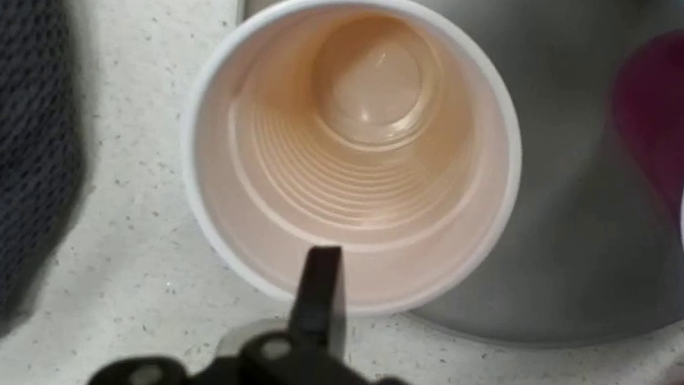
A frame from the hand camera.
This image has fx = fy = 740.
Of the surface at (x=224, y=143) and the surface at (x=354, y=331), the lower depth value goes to the surface at (x=224, y=143).
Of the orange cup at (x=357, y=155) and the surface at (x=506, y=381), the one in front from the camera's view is the orange cup at (x=357, y=155).
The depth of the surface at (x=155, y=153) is 33.3cm.
